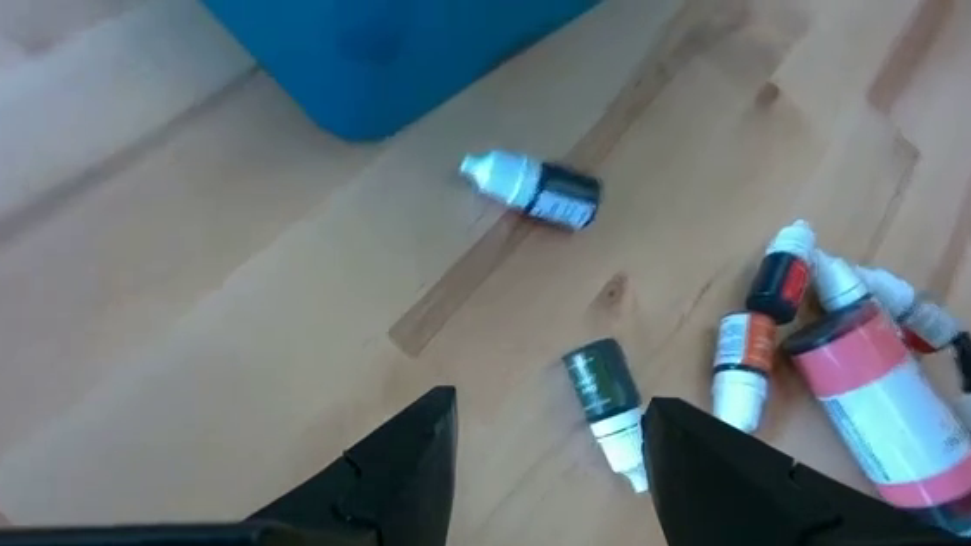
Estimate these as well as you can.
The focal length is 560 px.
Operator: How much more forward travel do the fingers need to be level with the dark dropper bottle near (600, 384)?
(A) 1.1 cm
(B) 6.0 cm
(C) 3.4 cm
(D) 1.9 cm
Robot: B
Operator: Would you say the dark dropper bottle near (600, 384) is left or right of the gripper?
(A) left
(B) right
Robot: B
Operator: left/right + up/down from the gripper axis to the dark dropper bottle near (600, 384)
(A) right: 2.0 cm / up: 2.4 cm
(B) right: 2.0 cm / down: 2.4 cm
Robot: B
